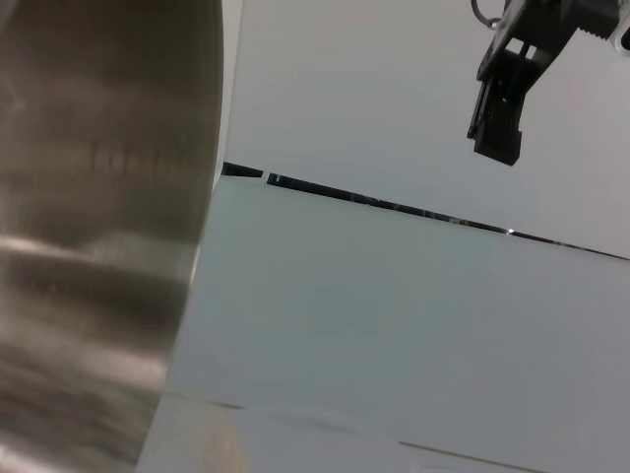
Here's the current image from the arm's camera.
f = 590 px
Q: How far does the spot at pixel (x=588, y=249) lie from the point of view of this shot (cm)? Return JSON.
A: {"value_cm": 89.7}
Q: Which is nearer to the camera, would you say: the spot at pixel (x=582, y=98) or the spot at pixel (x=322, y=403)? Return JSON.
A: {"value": "spot at pixel (x=322, y=403)"}
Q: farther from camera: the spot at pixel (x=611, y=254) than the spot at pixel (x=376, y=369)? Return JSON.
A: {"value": true}
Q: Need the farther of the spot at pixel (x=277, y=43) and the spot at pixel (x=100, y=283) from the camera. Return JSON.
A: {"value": "spot at pixel (x=277, y=43)"}
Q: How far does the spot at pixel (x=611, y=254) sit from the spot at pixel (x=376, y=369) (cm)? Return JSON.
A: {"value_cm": 47.9}
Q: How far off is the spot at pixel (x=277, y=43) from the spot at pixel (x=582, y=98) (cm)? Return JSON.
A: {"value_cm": 40.0}
